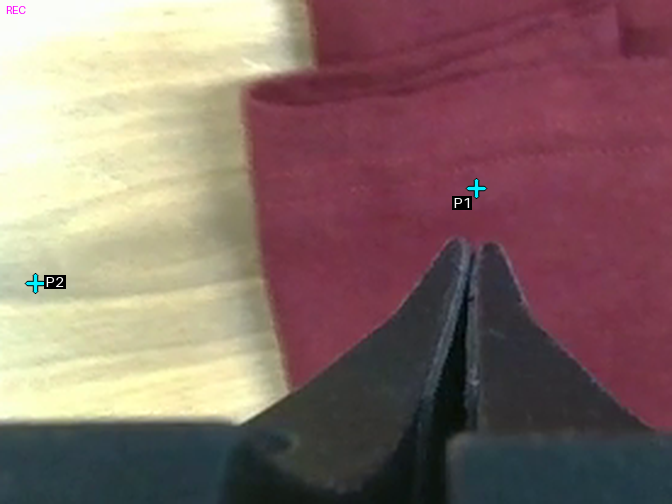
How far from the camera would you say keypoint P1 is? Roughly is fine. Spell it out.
two hundred seventeen millimetres
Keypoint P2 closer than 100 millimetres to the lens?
no
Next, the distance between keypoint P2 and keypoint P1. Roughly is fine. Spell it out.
ninety-six millimetres
